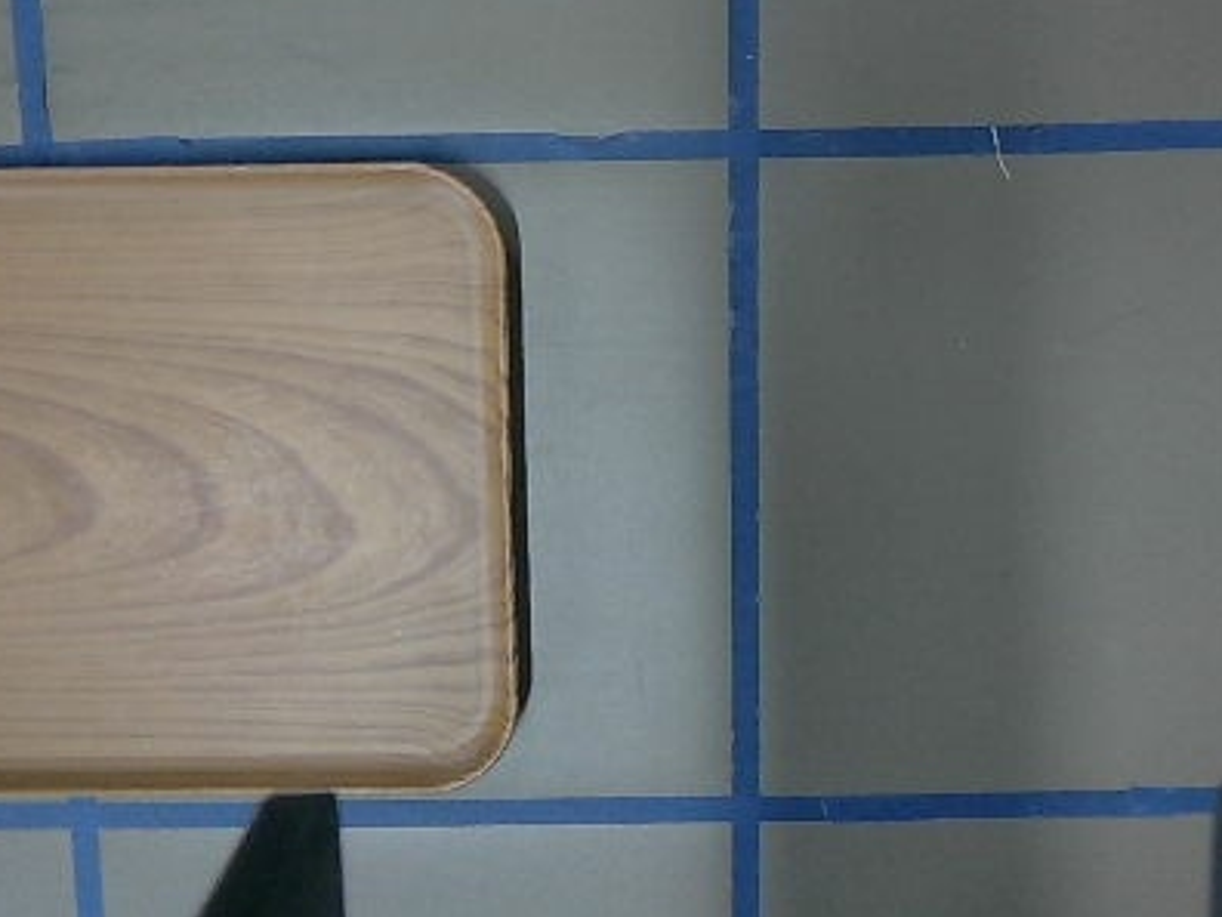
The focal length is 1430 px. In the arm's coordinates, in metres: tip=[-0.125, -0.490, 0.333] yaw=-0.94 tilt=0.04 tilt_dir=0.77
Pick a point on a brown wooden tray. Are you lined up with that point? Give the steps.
Brown wooden tray: pixel (75, 483)
Going straight down, the gripper lands at: (704, 399)
Offset right in the image ≈ -0.222 m
Offset up in the image ≈ -0.025 m
Image right, in the arm's axes = (cos(yaw), sin(yaw)) = (cos(-0.94), sin(-0.94)) = (0.590, -0.808)
Image up, in the arm's axes = (-sin(yaw), cos(yaw)) = (0.808, 0.590)
Move = offset right × image right + offset up × image up = -0.222 × (0.590, -0.808) + (-0.025) × (0.808, 0.590) = (-0.151, 0.165) m
Goal = tip + move = (-0.125, -0.490) + (-0.151, 0.165) = (-0.276, -0.325) m
Distance to move = √((-0.151)² + 0.165²) = 0.224 m
Lined up (within 0.02 m)? 0.224 ≥ 0.02, so no
